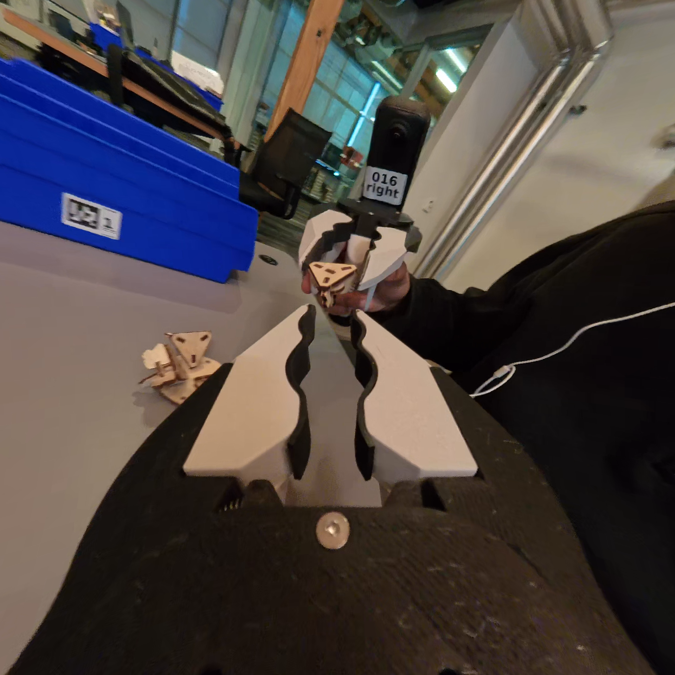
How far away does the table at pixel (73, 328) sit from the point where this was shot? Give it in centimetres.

20 centimeters

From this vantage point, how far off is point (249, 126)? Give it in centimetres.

489 centimeters

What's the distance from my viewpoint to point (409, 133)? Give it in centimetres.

23 centimeters

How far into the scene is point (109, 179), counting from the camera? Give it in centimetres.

25 centimeters

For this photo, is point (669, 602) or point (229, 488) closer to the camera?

Point (229, 488)

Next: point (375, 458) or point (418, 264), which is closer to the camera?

Point (375, 458)

